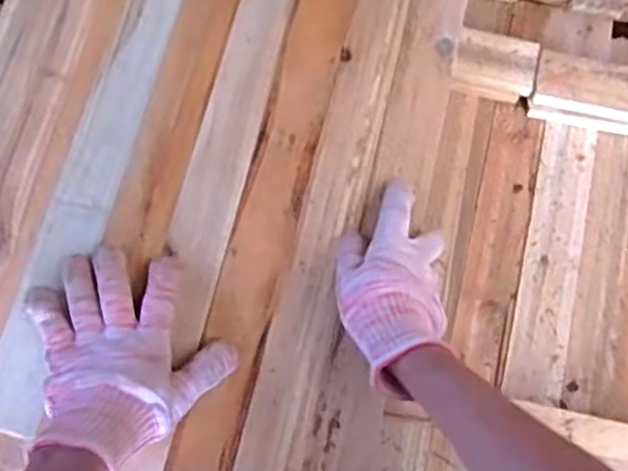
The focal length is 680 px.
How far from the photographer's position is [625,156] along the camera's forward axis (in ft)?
2.131

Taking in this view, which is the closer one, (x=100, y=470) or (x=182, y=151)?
(x=100, y=470)

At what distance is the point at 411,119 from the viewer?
1.988ft

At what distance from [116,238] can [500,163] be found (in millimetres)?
364

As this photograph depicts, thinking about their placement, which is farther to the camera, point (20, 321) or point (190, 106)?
point (190, 106)

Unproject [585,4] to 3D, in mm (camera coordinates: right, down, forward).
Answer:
(277, -235, 681)

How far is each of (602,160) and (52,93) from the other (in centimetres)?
51.8

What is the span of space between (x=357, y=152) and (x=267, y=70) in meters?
0.113

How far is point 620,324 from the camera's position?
23.74 inches

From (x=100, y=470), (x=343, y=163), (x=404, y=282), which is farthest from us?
(x=343, y=163)

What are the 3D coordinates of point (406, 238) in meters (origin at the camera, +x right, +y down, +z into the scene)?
(0.076, 0.002, 0.542)

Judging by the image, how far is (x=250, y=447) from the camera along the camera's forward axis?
53.0cm

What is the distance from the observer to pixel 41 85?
622 mm

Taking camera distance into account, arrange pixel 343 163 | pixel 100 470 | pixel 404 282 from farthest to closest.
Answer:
1. pixel 343 163
2. pixel 404 282
3. pixel 100 470

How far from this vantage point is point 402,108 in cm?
61.0

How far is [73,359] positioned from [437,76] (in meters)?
0.392

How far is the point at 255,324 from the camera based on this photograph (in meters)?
0.560

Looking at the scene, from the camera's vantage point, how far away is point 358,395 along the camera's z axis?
0.541 meters

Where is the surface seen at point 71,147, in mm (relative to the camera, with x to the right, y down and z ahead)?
(-209, -76, 607)

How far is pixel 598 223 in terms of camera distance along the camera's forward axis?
0.632 meters

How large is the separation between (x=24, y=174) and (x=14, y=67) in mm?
100

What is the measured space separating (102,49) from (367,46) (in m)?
0.240

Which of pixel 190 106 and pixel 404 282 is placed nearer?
pixel 404 282
